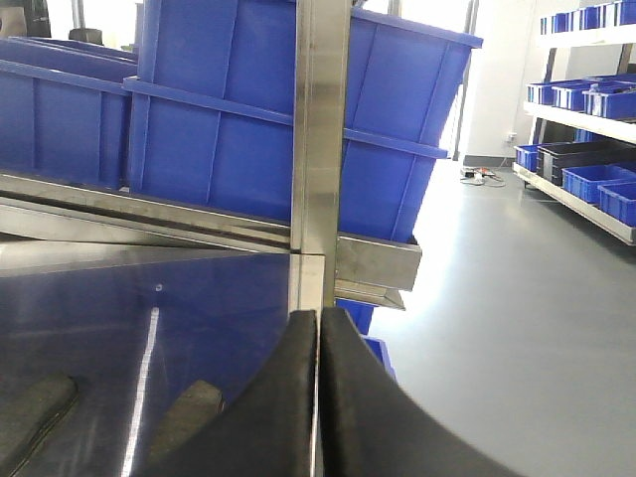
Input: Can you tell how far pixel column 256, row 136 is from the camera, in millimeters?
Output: 726 mm.
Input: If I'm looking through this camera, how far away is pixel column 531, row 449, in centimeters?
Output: 166.3 cm.
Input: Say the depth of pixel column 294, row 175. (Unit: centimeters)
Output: 65.8 cm.
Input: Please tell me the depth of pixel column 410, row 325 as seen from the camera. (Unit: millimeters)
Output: 2392 mm.
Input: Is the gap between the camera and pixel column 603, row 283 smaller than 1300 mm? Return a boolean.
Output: False
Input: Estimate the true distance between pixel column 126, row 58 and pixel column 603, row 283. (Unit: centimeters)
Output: 292.7 cm.
